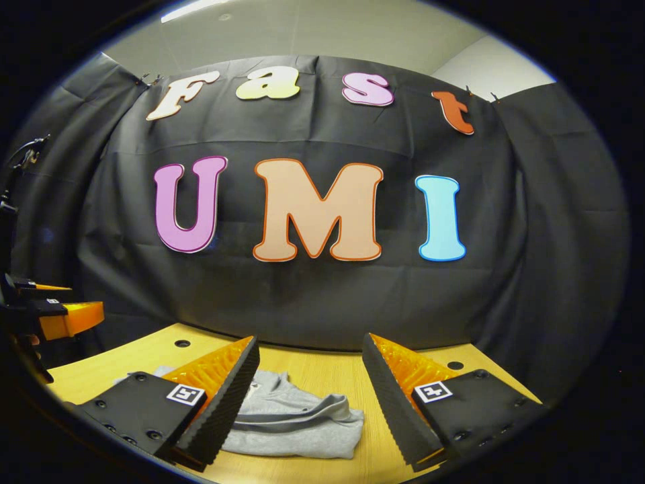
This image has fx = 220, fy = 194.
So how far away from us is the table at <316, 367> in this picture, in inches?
Close to 19.7 in.
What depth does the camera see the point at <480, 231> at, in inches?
Roughly 23.2 in from the viewpoint.
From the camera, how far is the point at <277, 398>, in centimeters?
That's 32.6 cm.
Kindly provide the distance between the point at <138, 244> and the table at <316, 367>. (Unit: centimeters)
69.6 cm
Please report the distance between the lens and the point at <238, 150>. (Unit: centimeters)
Roughly 57.5 cm.
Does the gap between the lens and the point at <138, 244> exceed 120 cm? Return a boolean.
false
